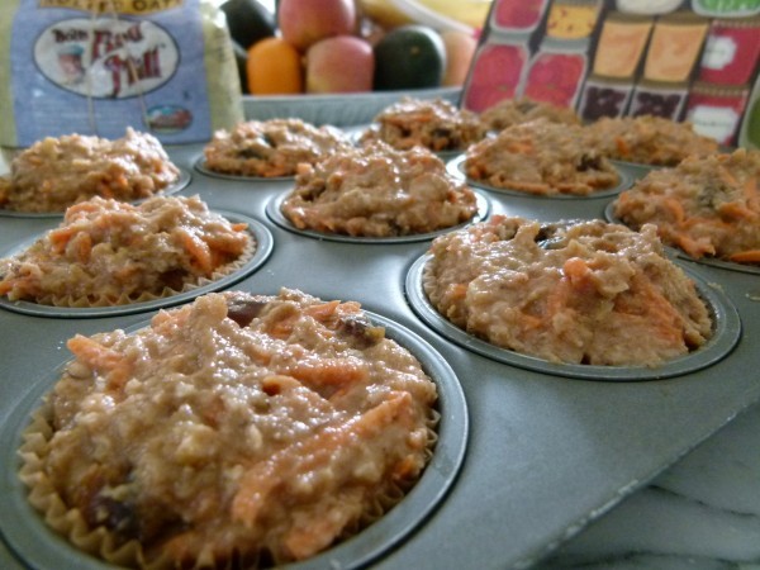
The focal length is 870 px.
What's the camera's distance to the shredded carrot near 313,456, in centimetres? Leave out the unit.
16.5
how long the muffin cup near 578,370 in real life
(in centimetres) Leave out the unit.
7.3
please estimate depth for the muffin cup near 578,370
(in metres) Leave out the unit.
0.189
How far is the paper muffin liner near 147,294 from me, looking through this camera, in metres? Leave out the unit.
0.212
